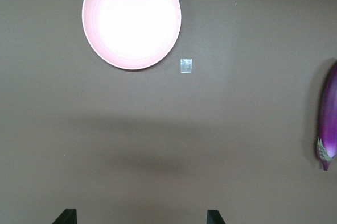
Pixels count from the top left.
Relative to the end effector, the pink plate at pixel (131, 26) falls on the left.
The forward distance from the fingertips along the tool axis to the pink plate at pixel (131, 26) is 32 centimeters.
To point right at the pink plate at pixel (131, 26), the image-frame shift for the gripper is up.
